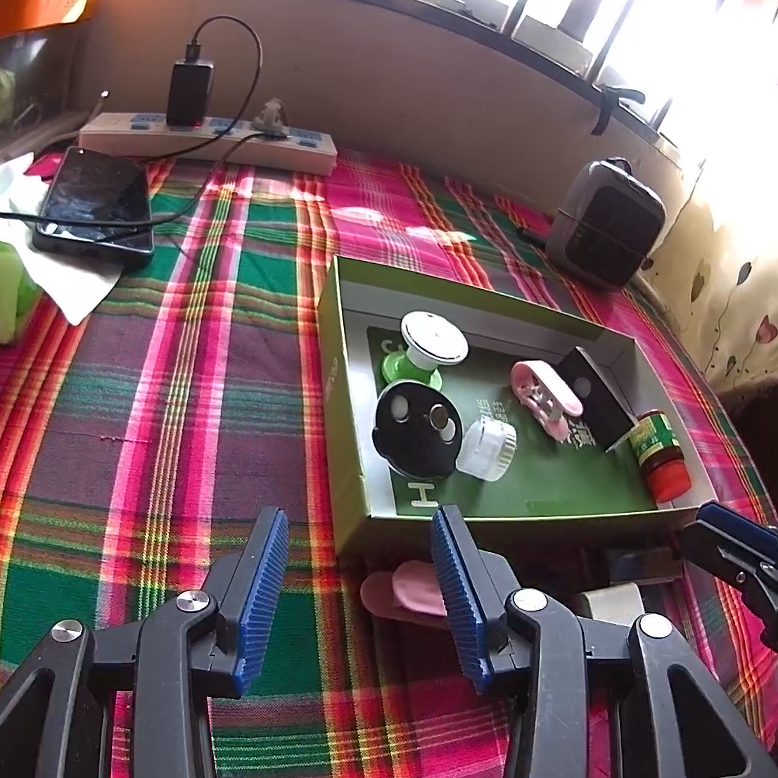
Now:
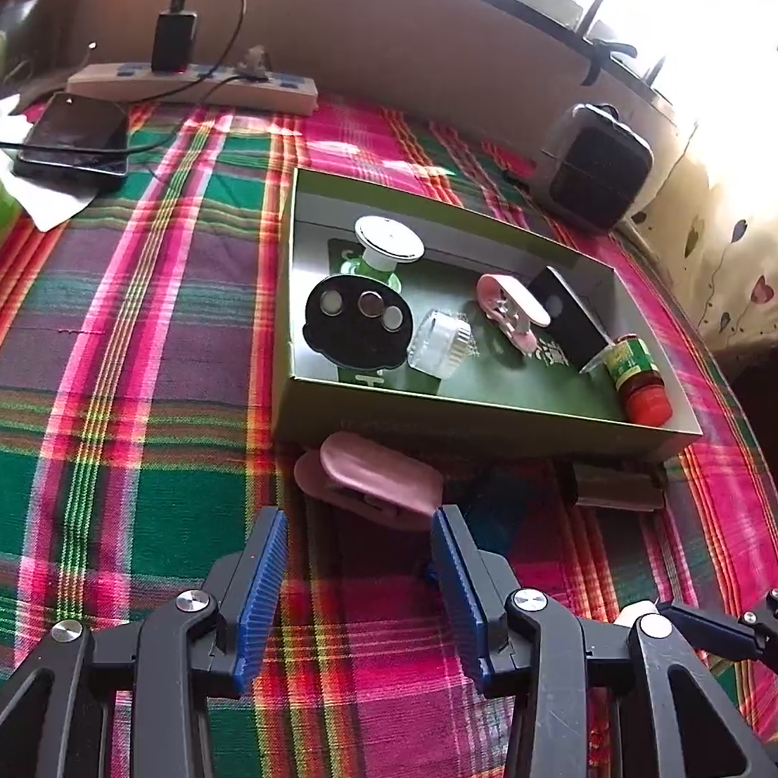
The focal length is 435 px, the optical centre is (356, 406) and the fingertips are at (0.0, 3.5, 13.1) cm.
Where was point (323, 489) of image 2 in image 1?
[389, 607]
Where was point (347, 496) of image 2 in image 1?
[412, 613]
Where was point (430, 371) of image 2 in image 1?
[478, 474]
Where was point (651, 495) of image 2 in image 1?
[672, 566]
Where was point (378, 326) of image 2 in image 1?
[437, 436]
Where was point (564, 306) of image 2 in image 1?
[592, 387]
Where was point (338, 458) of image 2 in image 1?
[408, 587]
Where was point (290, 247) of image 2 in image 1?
[344, 350]
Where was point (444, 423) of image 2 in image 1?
[497, 533]
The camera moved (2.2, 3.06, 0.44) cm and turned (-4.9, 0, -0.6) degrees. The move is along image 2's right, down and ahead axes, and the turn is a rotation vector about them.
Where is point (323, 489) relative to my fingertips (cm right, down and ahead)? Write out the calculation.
In image 1: (389, 607)
Lens distortion: too large to triangulate
Depth by eye ≈ 14.0 cm
Right of the camera = (x - centre x) × depth / focal length = (323 - 356) × 14.0 / 435 = -1.1 cm
Down from the camera = (y - centre y) × depth / focal length = (489 - 406) × 14.0 / 435 = 2.7 cm
Offset = (right, down, depth) - fingertips = (-1.1, 2.7, 14.0) - (0.0, 3.5, 13.1) = (-1.1, -0.8, 0.9) cm
Between the fingers? maybe
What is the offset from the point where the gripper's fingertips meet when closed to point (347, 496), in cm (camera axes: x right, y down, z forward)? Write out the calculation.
In image 1: (412, 613)
Lens distortion: too large to triangulate
Depth by eye ≈ 13.9 cm
Right of the camera = (x - centre x) × depth / focal length = (347 - 356) × 13.9 / 435 = -0.3 cm
Down from the camera = (y - centre y) × depth / focal length = (496 - 406) × 13.9 / 435 = 2.9 cm
Offset = (right, down, depth) - fingertips = (-0.3, 2.9, 13.9) - (0.0, 3.5, 13.1) = (-0.3, -0.6, 0.8) cm
Between the fingers? maybe
